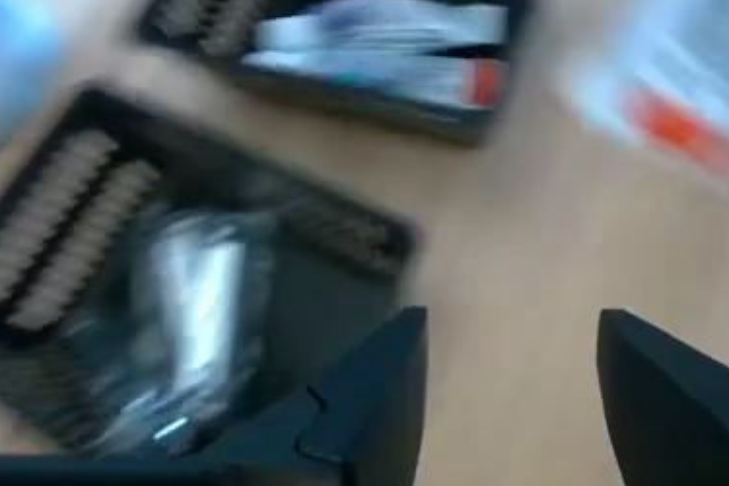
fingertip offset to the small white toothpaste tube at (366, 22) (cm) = 4.8 left, 4.6 up, 18.6 forward
